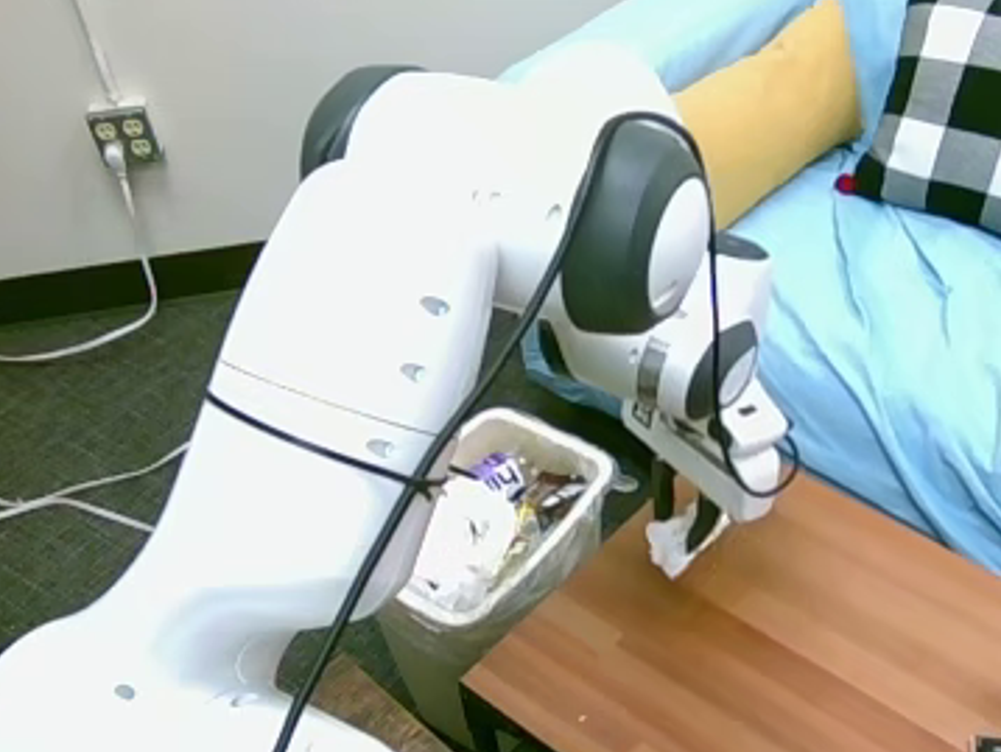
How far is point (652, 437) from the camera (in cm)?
112.5
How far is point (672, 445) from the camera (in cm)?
110.1
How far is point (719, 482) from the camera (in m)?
1.056
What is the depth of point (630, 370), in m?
0.913
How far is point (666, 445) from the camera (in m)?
1.109
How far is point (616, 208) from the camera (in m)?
0.496
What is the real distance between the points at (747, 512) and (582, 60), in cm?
52.4
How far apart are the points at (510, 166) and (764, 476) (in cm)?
56.6
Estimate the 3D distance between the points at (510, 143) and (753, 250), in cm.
46.8
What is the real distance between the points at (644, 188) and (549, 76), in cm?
15.6
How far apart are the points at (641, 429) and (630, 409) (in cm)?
2.5
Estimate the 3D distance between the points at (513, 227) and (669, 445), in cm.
60.6
